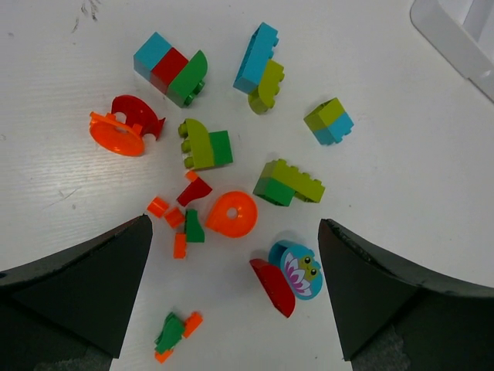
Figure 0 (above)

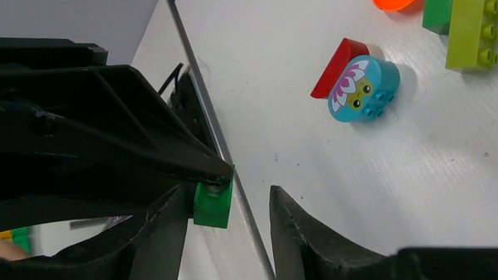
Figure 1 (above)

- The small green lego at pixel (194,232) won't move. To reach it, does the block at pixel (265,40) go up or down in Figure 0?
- down
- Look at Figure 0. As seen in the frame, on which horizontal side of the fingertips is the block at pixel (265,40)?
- right
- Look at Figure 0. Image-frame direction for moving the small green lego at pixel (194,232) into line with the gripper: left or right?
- right
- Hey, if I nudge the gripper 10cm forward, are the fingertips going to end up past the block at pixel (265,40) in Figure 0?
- no
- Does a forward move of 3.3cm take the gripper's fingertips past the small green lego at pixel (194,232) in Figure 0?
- no
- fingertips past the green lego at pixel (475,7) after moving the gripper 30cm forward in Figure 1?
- yes
